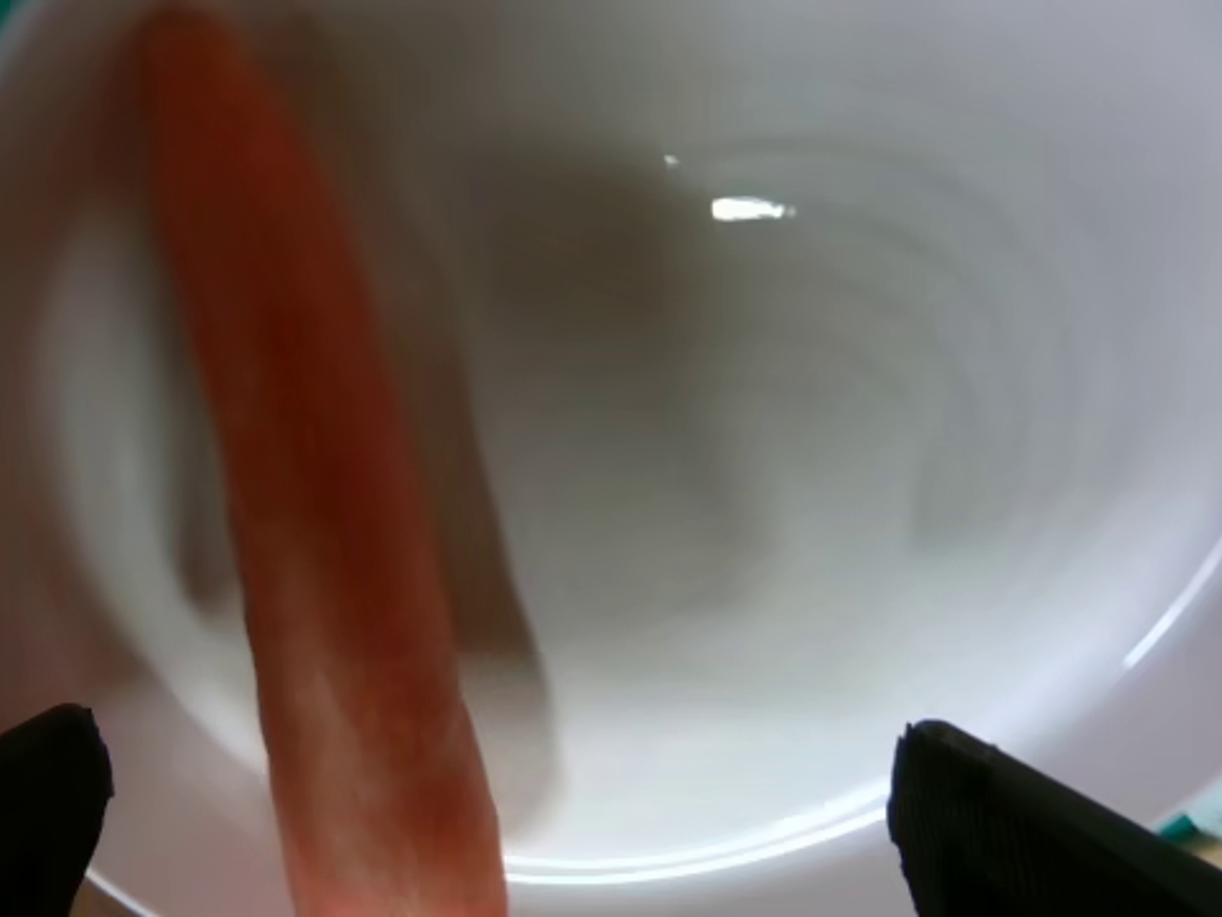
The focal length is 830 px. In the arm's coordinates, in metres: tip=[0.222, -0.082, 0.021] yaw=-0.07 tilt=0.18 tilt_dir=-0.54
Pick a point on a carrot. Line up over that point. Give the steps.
Carrot: at (388, 824)
Where the gripper would land: (465, 603)
Gap right in the picture ≈ -0.012 m
Gap up in the picture ≈ -0.012 m
Picture right, in the arm's axes = (cos(yaw), sin(yaw)) = (cos(-0.07), sin(-0.07)) = (0.998, -0.070)
Picture up, in the arm's axes = (-sin(yaw), cos(yaw)) = (0.070, 0.998)
Move = gap right · picture right + gap up · picture up = -0.012 · (0.998, -0.070) + (-0.012) · (0.070, 0.998) = (-0.013, -0.011) m
Goal = tip + move = (0.222, -0.082) + (-0.013, -0.011) = (0.209, -0.093) m
Distance to move = √((-0.013)² + (-0.011)²) = 0.017 m
Lined up already (within 0.02 m)? 0.017 < 0.02, so yes
